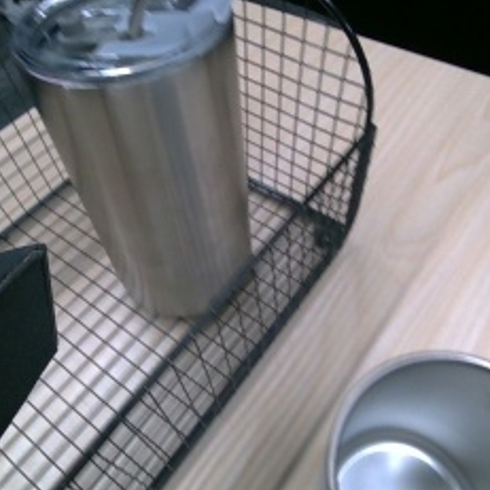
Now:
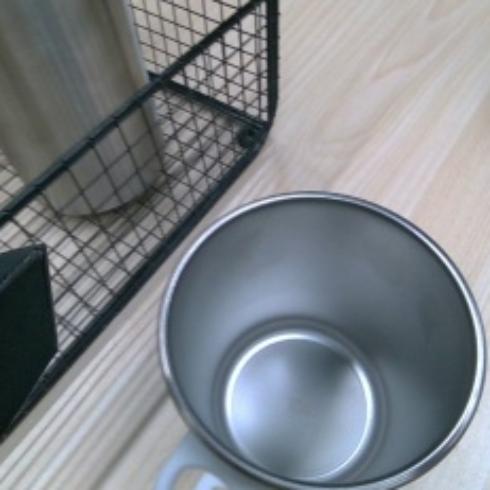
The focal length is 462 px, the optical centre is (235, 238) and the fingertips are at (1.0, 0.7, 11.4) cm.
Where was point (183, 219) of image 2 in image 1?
[270, 320]
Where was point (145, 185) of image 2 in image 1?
[233, 286]
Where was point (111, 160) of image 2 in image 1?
[208, 264]
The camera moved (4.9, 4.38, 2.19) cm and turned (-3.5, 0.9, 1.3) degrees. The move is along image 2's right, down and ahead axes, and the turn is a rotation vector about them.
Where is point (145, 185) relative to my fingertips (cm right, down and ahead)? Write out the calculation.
Same point in image 1: (233, 286)
Lens distortion: small
Corrected for the turn = (233, 286) rotated by (3.5, -0.9, -1.3) degrees = (227, 258)
Disparity in x = 227 - 145 = 82 px
Pixels from centre = 227 - 235 = -8 px
Depth = (focal length * move right - pixels from centre * move ahead) / disparity = (462 * 4.9 - (-8) * 2.19) / 82 = (2263.8 - (-17.52)) / 82 = 2281.32 / 82 = 27.8 cm
Right of the camera = (x - centre x) * depth / focal length = (145 - 235) * 27.8 / 462 = -5.4 cm
Down from the camera = (y - centre y) * depth / focal length = (185 - 238) * 27.8 / 462 = -3.2 cm
From the fingertips = (right, down, depth) - fingertips = (-5.4, -3.2, 27.8) - (1.0, 0.7, 11.4) = (-6.4, -3.9, 16.4) cm
Between the fingers? no
